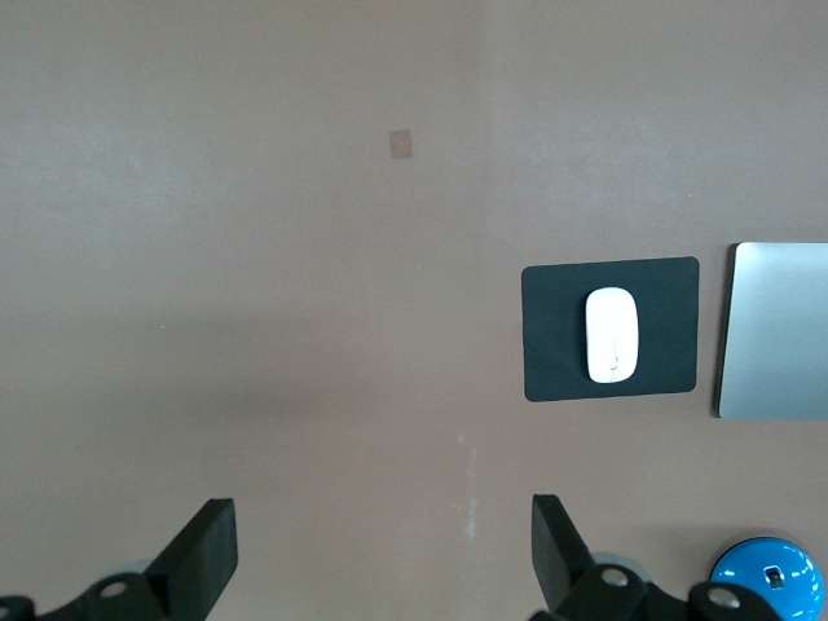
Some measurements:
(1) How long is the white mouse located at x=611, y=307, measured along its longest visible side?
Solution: Probably 10.9 centimeters.
